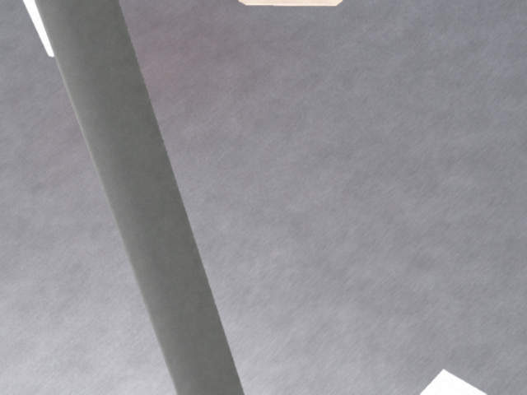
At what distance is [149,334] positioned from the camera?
2.268 meters

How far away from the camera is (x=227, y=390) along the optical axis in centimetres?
97.8

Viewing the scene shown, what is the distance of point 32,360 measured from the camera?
2291 mm

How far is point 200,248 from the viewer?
7.789 ft

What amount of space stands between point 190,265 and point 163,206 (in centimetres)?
5.4

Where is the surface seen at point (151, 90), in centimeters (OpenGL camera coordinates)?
(-21.2, 20.3, -269.8)

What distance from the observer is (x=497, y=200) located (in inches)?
89.94

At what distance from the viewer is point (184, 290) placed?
0.914 metres

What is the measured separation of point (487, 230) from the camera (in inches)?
88.44

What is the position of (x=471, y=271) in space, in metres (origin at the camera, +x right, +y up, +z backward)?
(0.320, -0.113, -2.196)

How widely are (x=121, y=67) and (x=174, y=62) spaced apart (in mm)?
1940

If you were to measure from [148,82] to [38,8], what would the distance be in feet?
6.328

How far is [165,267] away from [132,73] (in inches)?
5.50

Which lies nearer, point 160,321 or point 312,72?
point 160,321

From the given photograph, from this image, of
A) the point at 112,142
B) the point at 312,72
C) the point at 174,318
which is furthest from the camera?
the point at 312,72

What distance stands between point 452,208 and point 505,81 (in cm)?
30.3

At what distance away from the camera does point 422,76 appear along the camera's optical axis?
2.536 m

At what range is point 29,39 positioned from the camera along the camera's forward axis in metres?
2.909

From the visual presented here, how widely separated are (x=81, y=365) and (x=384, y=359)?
0.488 m

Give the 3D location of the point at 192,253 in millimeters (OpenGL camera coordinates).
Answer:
(-45, -36, -909)

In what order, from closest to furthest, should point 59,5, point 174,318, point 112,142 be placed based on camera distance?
point 59,5, point 112,142, point 174,318

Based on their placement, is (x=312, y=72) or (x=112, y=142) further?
(x=312, y=72)
